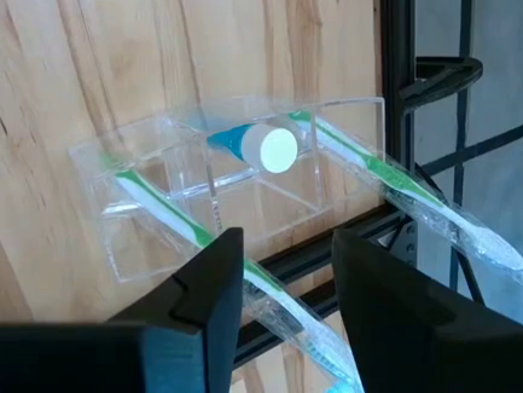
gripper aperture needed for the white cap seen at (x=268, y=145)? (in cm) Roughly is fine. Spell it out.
Three centimetres

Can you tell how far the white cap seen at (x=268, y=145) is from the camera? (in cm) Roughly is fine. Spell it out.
Nineteen centimetres

